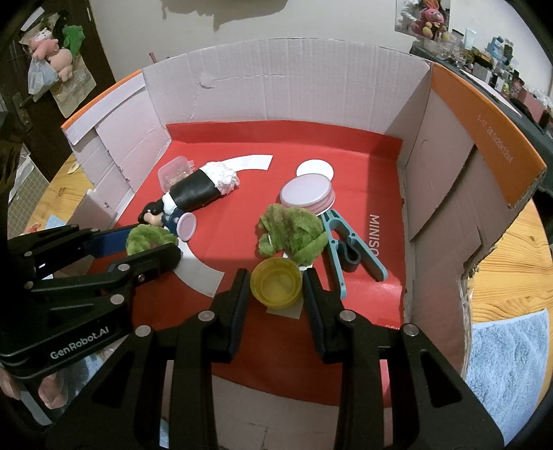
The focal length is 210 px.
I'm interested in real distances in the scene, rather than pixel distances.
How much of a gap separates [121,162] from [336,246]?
20.9 cm

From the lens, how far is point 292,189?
152 mm

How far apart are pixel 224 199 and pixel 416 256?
154mm

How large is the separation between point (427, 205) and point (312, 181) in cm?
8.5

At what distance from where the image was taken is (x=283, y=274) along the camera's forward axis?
0.12 meters

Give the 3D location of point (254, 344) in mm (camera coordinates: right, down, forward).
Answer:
(-12, 70, 106)

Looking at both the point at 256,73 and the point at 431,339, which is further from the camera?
the point at 256,73

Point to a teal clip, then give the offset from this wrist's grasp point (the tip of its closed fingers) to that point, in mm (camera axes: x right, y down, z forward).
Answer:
(349, 242), offset (44, -23, -6)

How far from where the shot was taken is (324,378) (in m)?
0.09

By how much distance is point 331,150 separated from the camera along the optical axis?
0.616 ft

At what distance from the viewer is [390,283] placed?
116 mm

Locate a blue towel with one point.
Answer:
(511, 356)

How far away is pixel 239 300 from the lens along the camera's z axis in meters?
0.09

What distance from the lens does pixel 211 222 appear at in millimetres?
160

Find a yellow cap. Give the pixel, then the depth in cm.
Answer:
(276, 282), 11.8 cm

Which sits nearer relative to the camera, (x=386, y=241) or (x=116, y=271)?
(x=116, y=271)

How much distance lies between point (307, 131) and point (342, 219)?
0.314 ft

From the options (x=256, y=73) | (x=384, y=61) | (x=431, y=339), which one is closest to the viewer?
(x=431, y=339)

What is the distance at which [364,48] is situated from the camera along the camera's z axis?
0.11 metres

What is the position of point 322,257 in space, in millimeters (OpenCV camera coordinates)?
(31, 23, 132)
